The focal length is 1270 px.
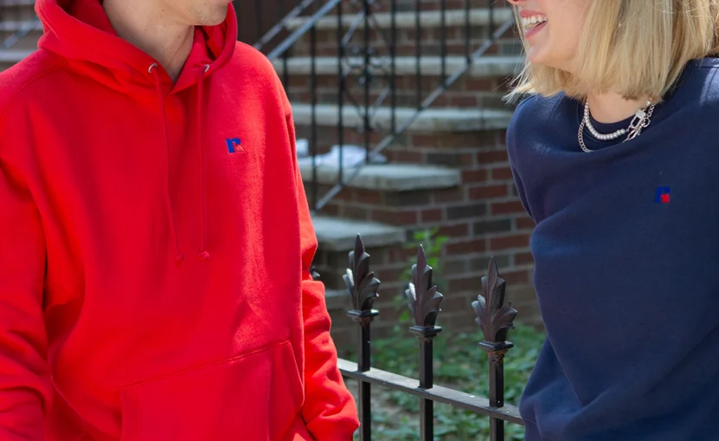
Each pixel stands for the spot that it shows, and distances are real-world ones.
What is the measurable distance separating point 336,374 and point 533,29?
66cm

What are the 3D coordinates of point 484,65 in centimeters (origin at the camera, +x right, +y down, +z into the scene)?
(59, -73, 595)

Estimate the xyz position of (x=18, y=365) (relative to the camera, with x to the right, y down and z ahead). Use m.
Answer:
(-0.45, 0.19, 1.71)

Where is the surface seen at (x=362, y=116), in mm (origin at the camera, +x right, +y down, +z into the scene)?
(16, -486, 5955)

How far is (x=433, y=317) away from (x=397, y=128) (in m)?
4.00

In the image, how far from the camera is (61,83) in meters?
1.80

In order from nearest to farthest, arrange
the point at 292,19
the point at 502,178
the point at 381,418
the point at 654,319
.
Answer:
the point at 654,319
the point at 381,418
the point at 502,178
the point at 292,19

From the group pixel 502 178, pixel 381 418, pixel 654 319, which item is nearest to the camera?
pixel 654 319

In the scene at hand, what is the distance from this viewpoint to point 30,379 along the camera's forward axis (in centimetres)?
171

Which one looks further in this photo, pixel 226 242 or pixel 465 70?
pixel 465 70

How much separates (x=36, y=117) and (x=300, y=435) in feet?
2.02

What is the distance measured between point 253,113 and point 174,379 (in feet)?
1.39

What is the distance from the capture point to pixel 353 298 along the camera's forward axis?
230 centimetres

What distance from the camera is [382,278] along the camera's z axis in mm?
5588

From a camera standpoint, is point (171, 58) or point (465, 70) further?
point (465, 70)

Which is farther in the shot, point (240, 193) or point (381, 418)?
point (381, 418)

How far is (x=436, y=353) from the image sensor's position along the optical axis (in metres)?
5.39

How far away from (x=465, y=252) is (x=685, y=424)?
434 centimetres

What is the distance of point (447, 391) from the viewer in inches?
86.9

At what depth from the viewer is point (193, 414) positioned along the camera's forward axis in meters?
1.83

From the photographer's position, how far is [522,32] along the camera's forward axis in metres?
1.75

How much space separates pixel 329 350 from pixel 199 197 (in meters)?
0.37

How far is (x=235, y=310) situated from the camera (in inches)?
72.9
